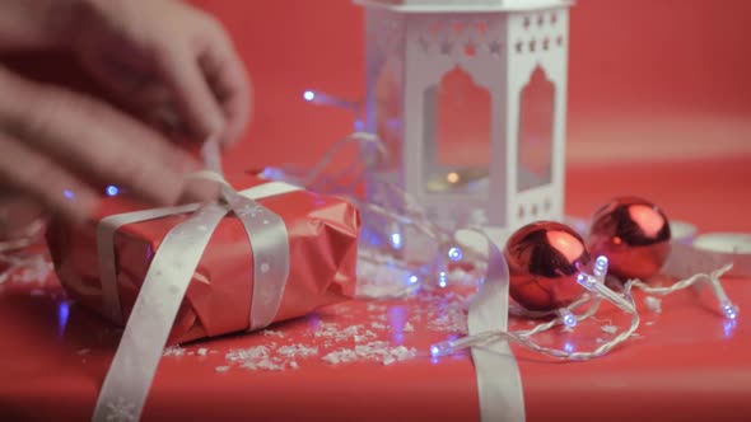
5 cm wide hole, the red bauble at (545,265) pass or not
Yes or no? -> yes
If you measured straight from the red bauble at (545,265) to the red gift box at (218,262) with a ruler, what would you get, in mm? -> It comes to 156 mm.
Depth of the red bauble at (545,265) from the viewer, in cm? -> It's roughly 77.9 cm from the lens.
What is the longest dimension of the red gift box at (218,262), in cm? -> I'd say 13.9 cm.
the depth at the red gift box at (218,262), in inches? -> Depth: 29.2 in.
